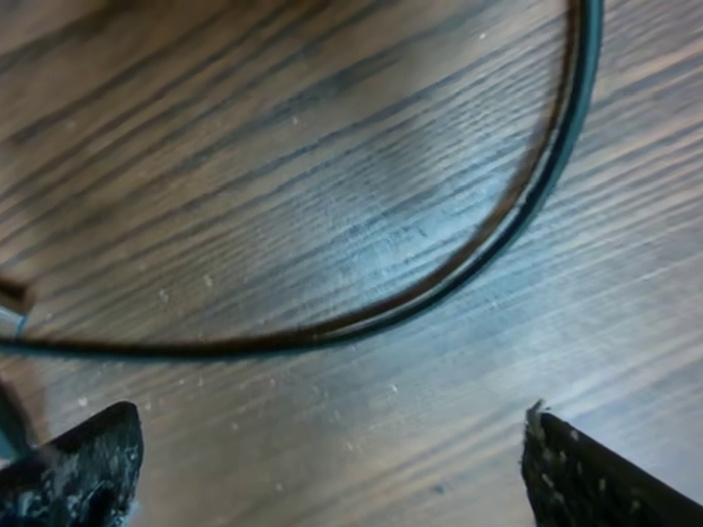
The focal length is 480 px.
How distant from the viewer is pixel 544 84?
0.102 meters

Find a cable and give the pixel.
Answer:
(536, 198)

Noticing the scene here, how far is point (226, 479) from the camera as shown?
0.177 meters

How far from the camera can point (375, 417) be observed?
0.163 meters

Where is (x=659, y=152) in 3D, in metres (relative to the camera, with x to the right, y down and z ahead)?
(0.073, -0.026, 0.113)

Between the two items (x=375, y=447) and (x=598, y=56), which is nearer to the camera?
(x=598, y=56)

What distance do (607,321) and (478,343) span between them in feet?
0.129

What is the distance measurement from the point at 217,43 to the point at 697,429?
21.2cm

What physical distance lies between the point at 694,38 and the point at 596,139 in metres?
0.026

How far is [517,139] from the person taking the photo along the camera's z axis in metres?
0.108

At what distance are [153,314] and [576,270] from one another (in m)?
0.117

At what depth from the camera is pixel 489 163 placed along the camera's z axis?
11.1 cm

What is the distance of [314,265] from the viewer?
0.124 metres

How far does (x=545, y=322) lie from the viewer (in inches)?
5.64

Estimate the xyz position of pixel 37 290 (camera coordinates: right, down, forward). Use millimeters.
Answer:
(-82, 7, 121)

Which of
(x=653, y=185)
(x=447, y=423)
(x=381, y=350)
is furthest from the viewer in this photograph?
(x=447, y=423)

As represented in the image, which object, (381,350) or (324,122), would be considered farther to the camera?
(381,350)

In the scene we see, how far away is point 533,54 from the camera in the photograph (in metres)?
0.098
